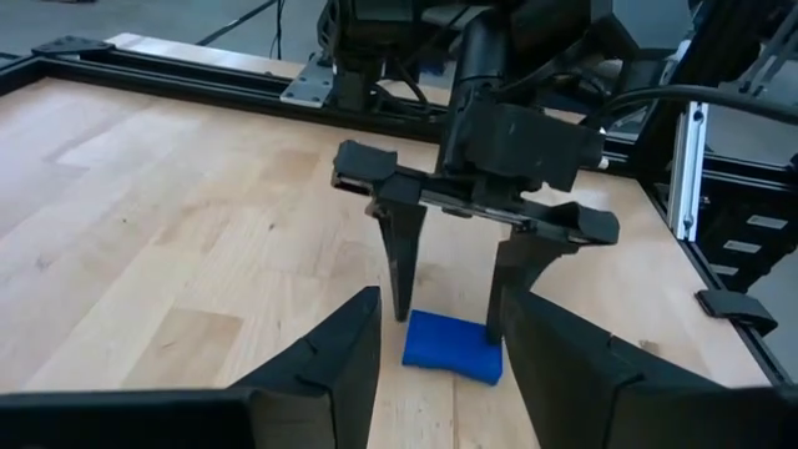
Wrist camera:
true length of the darker blue block at pixel <447, 344> ... 62 millimetres
the darker blue block at pixel <447, 344> width (real) ... 33 millimetres
the darker blue block at pixel <447, 344> camera range ... 256 millimetres
